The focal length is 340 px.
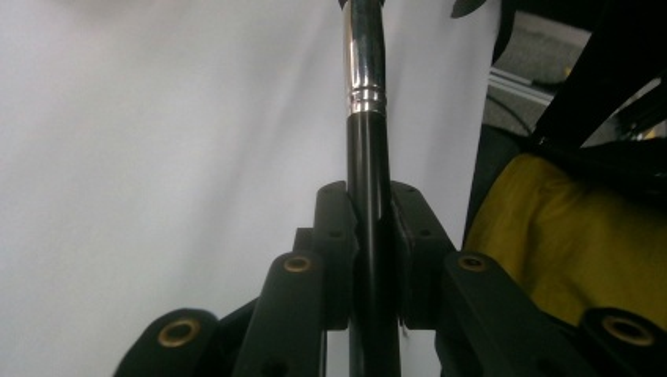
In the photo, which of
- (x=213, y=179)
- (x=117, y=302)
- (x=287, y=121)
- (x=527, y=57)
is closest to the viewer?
(x=117, y=302)

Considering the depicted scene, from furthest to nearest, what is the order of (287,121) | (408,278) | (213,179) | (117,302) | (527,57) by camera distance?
(527,57) > (287,121) > (213,179) > (117,302) > (408,278)

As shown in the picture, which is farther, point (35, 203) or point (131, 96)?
point (131, 96)

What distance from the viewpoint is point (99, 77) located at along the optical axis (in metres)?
0.191

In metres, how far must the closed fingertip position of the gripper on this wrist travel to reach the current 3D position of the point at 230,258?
0.079

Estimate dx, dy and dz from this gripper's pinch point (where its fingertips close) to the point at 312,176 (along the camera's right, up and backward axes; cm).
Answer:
(-2.1, 1.4, -7.3)

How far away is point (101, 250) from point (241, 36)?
15.2cm

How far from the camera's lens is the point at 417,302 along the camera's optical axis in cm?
7.5

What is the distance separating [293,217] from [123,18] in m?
0.170

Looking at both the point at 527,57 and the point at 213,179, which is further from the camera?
the point at 527,57

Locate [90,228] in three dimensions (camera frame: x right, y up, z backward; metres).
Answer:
(-0.112, -0.018, -0.156)

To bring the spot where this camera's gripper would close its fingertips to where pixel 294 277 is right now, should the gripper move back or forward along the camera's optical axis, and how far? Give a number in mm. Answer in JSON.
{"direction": "back", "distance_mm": 49}

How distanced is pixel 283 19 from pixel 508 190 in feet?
0.731

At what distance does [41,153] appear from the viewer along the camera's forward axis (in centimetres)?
16.8

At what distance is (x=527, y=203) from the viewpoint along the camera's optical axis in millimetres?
283

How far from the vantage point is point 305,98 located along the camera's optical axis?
0.686 feet

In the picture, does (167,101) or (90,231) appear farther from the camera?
(167,101)

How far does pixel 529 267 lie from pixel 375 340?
22.2 cm

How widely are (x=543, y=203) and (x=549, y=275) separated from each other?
6.9 centimetres

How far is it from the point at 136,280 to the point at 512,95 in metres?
1.332

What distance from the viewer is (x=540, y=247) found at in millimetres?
257

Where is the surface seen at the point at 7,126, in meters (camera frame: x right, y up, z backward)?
(-0.164, 0.031, -0.171)

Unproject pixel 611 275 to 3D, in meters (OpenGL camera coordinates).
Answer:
(0.180, -0.056, -0.219)

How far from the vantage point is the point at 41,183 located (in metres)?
0.161

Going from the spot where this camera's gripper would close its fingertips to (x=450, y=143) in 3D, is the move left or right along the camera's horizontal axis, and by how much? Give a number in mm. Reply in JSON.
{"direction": "right", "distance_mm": 63}

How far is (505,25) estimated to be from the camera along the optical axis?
0.921 feet

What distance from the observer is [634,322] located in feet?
0.186
